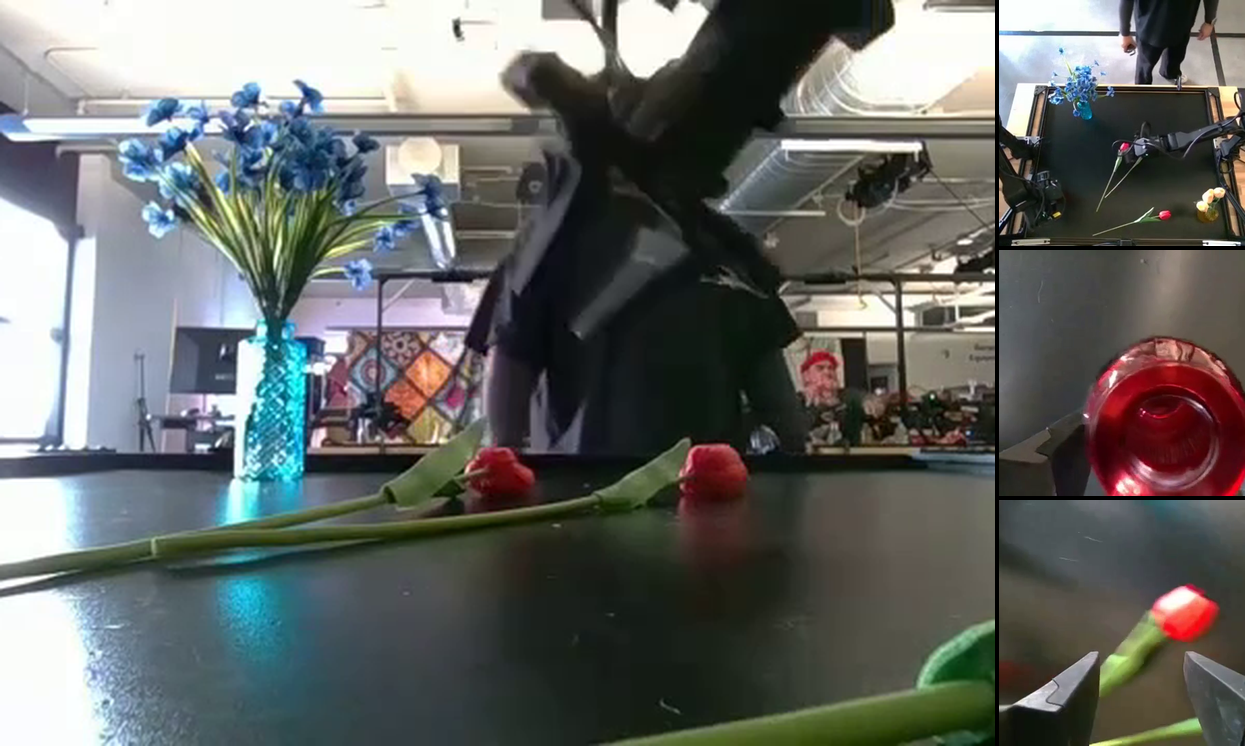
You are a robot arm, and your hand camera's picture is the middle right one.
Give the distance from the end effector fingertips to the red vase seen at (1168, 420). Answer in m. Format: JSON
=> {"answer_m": 0.025}
